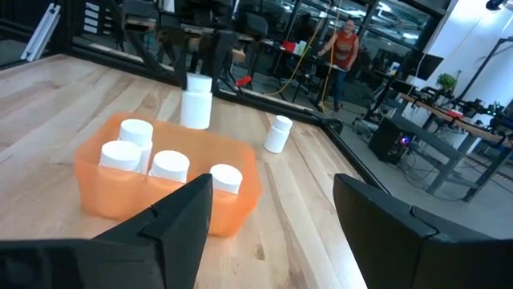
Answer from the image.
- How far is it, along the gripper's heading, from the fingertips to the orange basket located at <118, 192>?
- About 4.6in.
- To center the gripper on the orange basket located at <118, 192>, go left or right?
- Left.
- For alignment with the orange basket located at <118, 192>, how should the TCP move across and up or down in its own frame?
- Left 5.4in, then down 2.8in.
